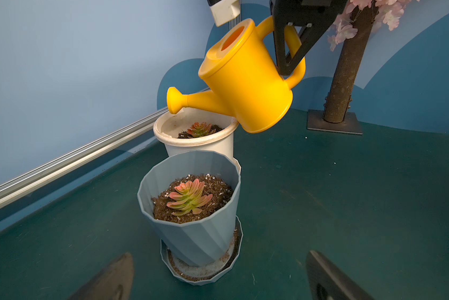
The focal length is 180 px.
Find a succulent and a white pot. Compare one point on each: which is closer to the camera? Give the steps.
Succulent: pixel (190, 199), depth ≈ 24.6 cm
White pot: pixel (170, 124), depth ≈ 38.2 cm
Depths: 24.6 < 38.2
Closer: succulent
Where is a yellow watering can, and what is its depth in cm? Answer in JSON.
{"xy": [250, 93], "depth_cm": 23.2}
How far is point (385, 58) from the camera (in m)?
0.498
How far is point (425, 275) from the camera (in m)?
0.247
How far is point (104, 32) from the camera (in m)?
0.404
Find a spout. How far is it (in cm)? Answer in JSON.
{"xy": [204, 101], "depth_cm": 28.9}
